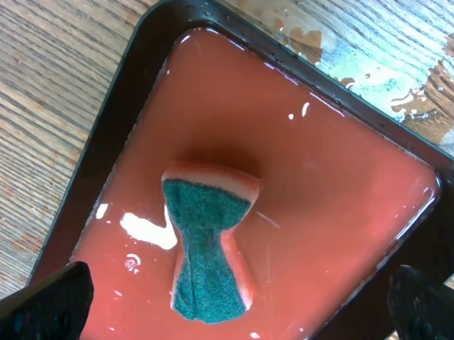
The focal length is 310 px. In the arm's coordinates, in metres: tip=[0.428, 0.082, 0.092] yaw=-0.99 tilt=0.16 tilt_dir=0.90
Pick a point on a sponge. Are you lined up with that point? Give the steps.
Sponge: at (212, 193)
Going straight down, the gripper lands at: (246, 196)
Offset right in the picture ≈ -0.018 m
Offset up in the picture ≈ 0.002 m
Picture right, in the arm's axes = (cos(yaw), sin(yaw)) = (cos(-0.99), sin(-0.99)) = (0.549, -0.836)
Picture up, in the arm's axes = (-sin(yaw), cos(yaw)) = (0.836, 0.549)
Move = offset right * picture right + offset up * picture up = -0.018 * (0.549, -0.836) + 0.002 * (0.836, 0.549) = (-0.008, 0.016) m
Target = tip + move = (0.428, 0.082) + (-0.008, 0.016) = (0.420, 0.098) m
Length of the move = sqrt((-0.008)^2 + 0.016^2) = 0.018 m
Lined up (within 0.02 m)? 0.018 < 0.02, so yes
